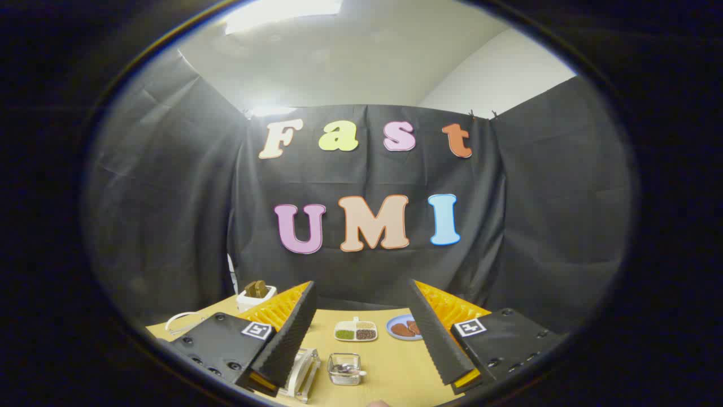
(1) Quick one: depth of the divided tray (m)? Answer in a sentence.
Solution: The depth is 0.571 metres.
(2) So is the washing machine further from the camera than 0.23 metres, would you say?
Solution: I can't find the washing machine in this picture.
(3) In this image, which is closer: point (222,211) or the white box @ (256,297)? Tell me briefly.
Solution: The white box @ (256,297), it seems.
